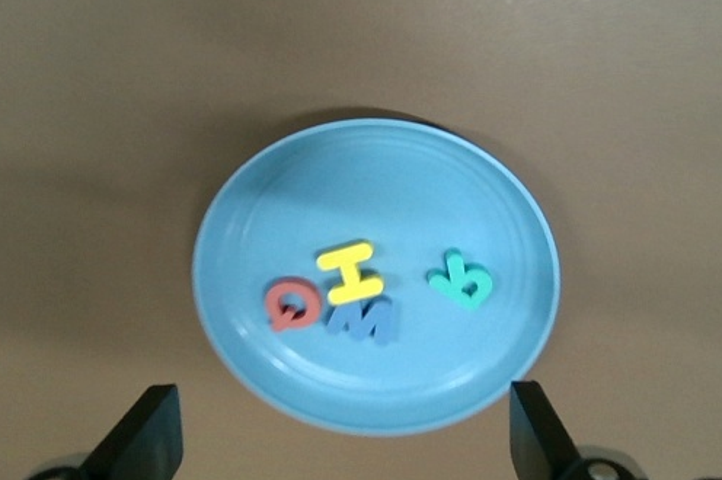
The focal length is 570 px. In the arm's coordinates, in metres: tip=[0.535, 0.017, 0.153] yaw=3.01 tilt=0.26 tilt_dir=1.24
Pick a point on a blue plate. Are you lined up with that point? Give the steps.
Blue plate: at (403, 188)
Going straight down, the gripper lands at: (375, 190)
Gap right in the picture ≈ 0.016 m
Gap up in the picture ≈ 0.002 m
Picture right, in the arm's axes = (cos(yaw), sin(yaw)) = (cos(3.01), sin(3.01)) = (-0.991, 0.131)
Picture up, in the arm's axes = (-sin(yaw), cos(yaw)) = (-0.131, -0.991)
Move = gap right × picture right + gap up × picture up = 0.016 × (-0.991, 0.131) + 0.002 × (-0.131, -0.991) = (-0.016, 0.000) m
Goal = tip + move = (0.535, 0.017) + (-0.016, 0.000) = (0.519, 0.017) m
Distance to move = √((-0.016)² + 0.000²) = 0.016 m
Lined up (within 0.02 m)? 0.016 < 0.02, so yes
